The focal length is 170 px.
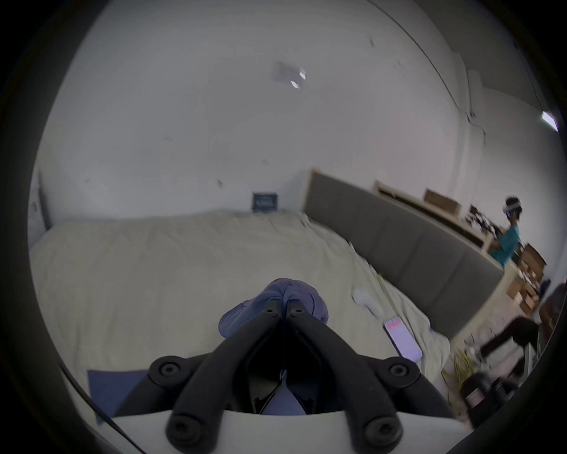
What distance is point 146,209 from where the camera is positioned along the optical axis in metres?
0.814

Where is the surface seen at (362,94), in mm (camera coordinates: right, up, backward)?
(642, 1093, -992)

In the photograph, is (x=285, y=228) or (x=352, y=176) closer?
(x=285, y=228)

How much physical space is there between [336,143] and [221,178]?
2.851 ft

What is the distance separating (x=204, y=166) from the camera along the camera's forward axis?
87.7cm

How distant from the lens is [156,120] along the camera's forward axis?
62.9 centimetres

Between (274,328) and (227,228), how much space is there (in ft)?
2.525

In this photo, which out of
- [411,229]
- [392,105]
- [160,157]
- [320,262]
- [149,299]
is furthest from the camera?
[392,105]

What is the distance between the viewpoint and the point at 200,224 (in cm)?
78.9

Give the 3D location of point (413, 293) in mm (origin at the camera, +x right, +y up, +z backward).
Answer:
(443, -227, -431)

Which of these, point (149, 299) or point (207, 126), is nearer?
point (149, 299)

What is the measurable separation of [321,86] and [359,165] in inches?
28.75

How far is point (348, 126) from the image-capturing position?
110.0 cm

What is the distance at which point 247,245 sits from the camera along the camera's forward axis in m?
0.681

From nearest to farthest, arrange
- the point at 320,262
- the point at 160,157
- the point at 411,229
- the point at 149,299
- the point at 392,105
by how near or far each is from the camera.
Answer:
the point at 149,299, the point at 411,229, the point at 320,262, the point at 160,157, the point at 392,105

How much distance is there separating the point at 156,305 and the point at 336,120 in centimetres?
143.3

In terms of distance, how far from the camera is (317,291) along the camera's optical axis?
499 mm

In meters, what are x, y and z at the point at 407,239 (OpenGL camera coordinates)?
(0.426, -0.041, -0.477)

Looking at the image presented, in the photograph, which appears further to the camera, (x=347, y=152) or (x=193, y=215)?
(x=347, y=152)

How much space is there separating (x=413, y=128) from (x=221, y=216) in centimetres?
222.5

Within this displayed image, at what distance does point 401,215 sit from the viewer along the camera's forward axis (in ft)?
1.644

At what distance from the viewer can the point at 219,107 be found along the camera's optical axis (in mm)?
752

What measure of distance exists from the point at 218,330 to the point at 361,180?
59.96 inches
